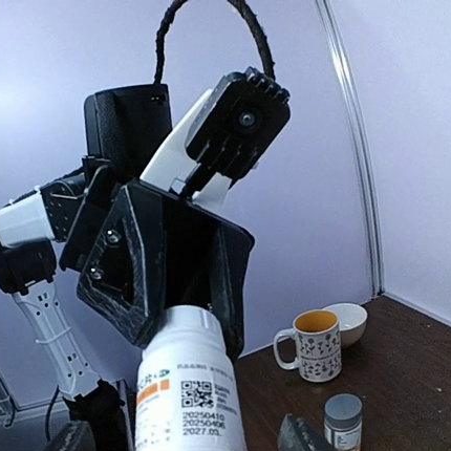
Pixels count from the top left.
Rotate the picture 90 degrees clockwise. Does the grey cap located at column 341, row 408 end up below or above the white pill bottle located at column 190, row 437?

Below

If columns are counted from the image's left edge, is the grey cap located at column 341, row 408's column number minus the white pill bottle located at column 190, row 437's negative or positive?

Positive

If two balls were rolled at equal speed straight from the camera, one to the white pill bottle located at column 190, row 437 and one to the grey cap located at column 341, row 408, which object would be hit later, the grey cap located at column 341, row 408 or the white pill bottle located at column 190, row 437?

The grey cap

